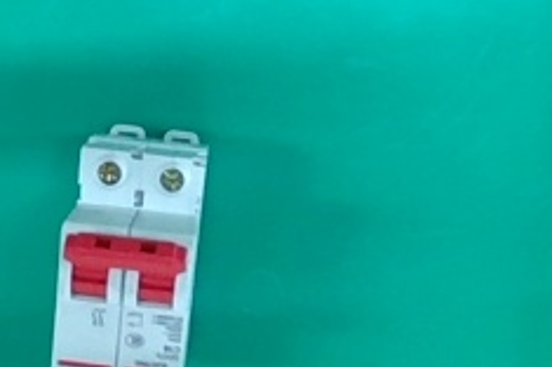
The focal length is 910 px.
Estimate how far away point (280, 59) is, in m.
0.291
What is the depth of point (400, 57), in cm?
28.9
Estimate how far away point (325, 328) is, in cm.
31.1
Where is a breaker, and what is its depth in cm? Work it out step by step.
Location: (130, 274)
Opposite edges: (61, 259), (192, 273)
Size in pixels = √((192 - 61)² + (273 - 259)²) = 132 px
True size ≈ 3.4 cm
Distance = focal length × true size / size in pixels = 910 × 3.4 / 132 = 23.4 cm
